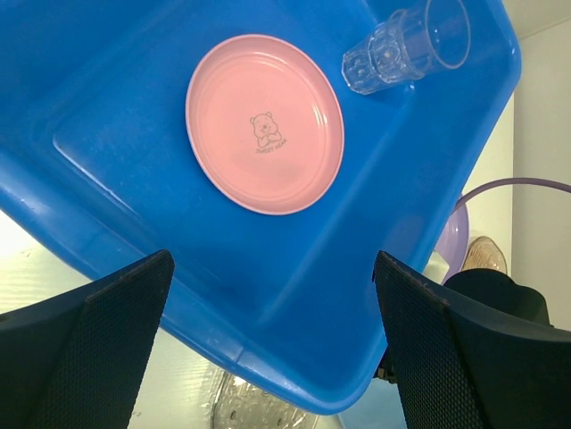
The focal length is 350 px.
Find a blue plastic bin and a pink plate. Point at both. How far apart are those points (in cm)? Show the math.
Blue plastic bin: at (272, 298), depth ≈ 40.0 cm
Pink plate: at (264, 120), depth ≈ 40.3 cm
Offset across the image ≈ 20.5 cm
Depth offset = 40.3 − 40.0 = 0.3 cm
Straight-line distance = √(offset across the image² + depth offset²) = √(20.5² + 0.3²) = 20.5 cm
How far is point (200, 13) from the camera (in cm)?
37.2
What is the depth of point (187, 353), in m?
0.362
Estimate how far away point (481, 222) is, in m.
0.653
